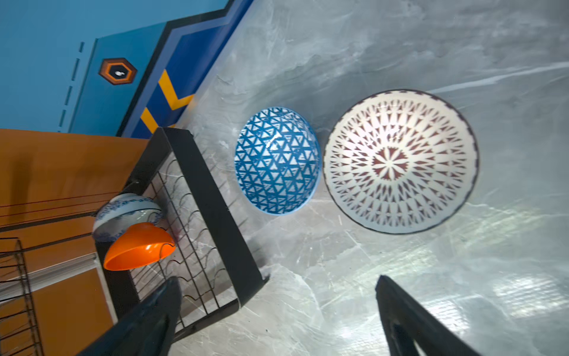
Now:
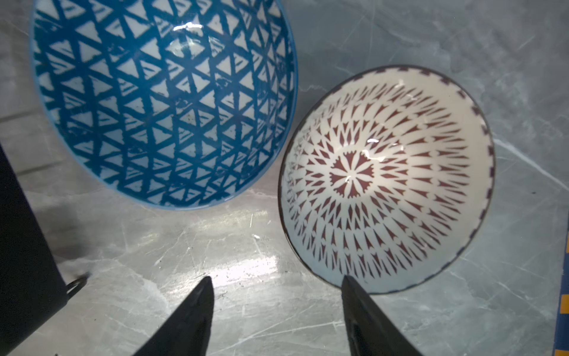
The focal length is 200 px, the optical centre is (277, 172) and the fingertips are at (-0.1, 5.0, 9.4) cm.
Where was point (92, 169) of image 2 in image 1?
[258, 207]
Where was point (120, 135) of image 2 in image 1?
[264, 192]
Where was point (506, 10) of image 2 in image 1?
out of view
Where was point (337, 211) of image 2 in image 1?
[389, 192]
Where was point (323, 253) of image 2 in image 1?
[388, 220]
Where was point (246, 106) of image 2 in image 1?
[309, 155]
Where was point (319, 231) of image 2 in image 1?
[376, 208]
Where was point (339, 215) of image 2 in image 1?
[392, 194]
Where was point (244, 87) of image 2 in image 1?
[305, 147]
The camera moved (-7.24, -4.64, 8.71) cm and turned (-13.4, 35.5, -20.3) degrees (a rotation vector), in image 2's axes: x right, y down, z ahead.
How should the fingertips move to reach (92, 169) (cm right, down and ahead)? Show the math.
Match in image 1: (258, 207)
Lens distortion: small, but non-square pixels can throw off triangulation
Depth ~ 9.7 cm
Right of the camera = (x - centre x) * depth / focal length = (92 - 277) * 9.7 / 200 = -9.0 cm
Down from the camera = (y - centre y) * depth / focal length = (169 - 172) * 9.7 / 200 = -0.1 cm
From the fingertips = (right, down, depth) - fingertips = (-9.0, -0.1, 9.7) - (-0.1, 5.0, 9.4) = (-8.9, -5.1, 0.3) cm
Between the fingers? no
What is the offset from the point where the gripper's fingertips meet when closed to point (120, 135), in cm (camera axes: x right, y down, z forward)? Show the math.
Match in image 1: (264, 192)
Lens distortion: small, but non-square pixels can throw off triangulation
Depth ~ 11.5 cm
Right of the camera = (x - centre x) * depth / focal length = (120 - 277) * 11.5 / 200 = -9.0 cm
Down from the camera = (y - centre y) * depth / focal length = (135 - 172) * 11.5 / 200 = -2.1 cm
From the fingertips = (right, down, depth) - fingertips = (-9.0, -2.1, 11.5) - (-0.1, 5.0, 9.4) = (-8.9, -7.1, 2.1) cm
Between the fingers? no
